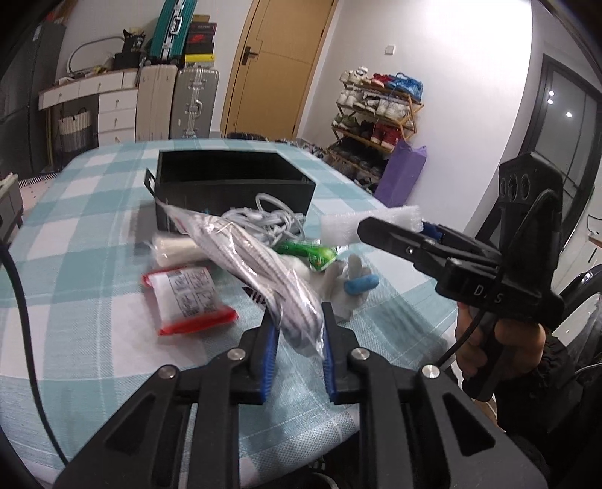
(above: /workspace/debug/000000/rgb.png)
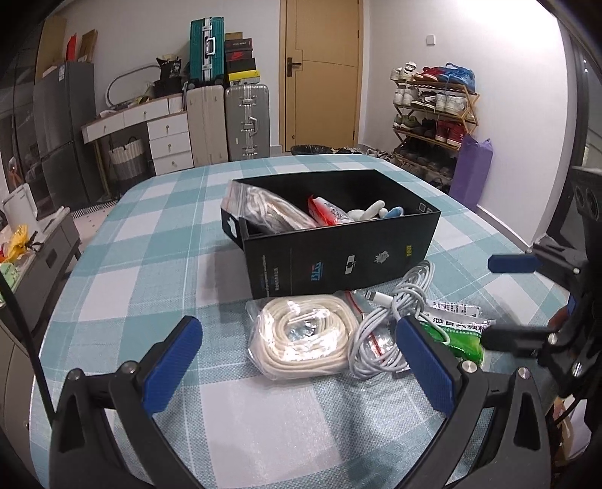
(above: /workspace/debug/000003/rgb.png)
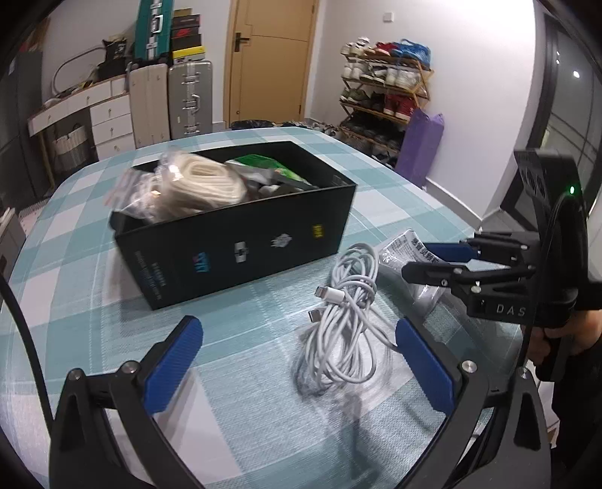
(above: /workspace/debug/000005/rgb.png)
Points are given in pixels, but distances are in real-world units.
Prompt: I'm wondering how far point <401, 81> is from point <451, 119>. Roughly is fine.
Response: 405 mm

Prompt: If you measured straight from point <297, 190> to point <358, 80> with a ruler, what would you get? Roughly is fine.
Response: 1643 mm

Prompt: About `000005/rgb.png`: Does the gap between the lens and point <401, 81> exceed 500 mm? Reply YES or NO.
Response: YES

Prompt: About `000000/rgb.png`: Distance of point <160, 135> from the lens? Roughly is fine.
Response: 1445 mm

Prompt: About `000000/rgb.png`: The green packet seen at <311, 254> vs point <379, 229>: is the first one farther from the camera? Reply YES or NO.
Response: YES

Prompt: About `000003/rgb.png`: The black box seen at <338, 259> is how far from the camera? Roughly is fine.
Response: 174 mm

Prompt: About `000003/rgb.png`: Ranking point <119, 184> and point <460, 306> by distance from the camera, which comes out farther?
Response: point <119, 184>

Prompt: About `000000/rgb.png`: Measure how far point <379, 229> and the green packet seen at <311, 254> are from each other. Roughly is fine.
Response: 84 mm

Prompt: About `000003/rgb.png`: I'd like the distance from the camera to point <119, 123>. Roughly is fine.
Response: 1192 mm

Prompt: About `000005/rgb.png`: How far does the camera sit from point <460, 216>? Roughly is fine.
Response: 1261 mm

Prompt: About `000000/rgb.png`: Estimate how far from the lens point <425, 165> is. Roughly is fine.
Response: 1381 mm

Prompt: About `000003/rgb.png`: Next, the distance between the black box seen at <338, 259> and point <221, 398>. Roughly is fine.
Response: 131 mm

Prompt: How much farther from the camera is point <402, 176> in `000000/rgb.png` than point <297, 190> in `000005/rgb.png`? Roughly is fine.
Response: 1161 mm

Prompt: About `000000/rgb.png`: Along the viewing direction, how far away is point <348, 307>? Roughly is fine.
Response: 194 mm

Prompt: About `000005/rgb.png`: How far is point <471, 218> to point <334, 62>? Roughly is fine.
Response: 1911 mm

